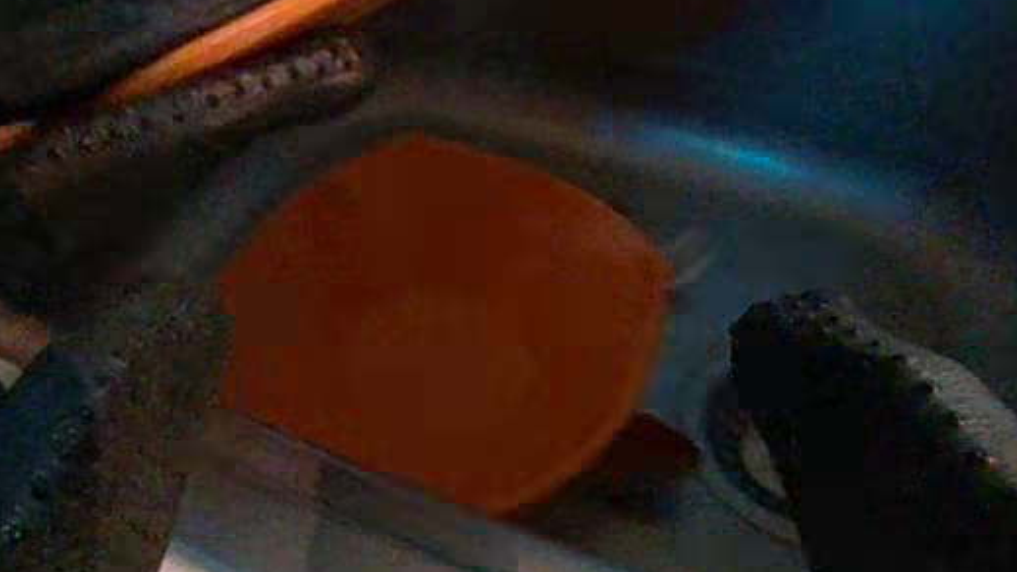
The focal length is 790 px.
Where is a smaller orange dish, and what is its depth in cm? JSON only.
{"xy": [448, 315], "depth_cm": 36.0}
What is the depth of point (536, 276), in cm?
36.7
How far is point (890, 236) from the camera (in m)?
0.41
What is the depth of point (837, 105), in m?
0.41
